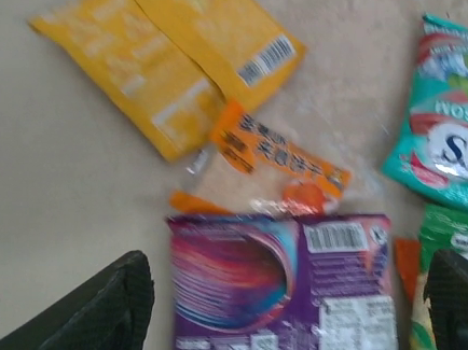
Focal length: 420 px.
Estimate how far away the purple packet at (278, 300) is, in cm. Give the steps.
Physical span ≈ 12.0 cm
Edge pixels: (174, 302), (394, 299)
Span in the image = √((394 − 174)² + (302 − 299)²) = 220 px
Depth = focal length × physical span ÷ span in the image = 420 × 12.0 ÷ 220 = 22.9 cm
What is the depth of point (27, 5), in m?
0.292
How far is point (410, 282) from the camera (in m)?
0.264
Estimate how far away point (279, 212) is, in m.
0.254
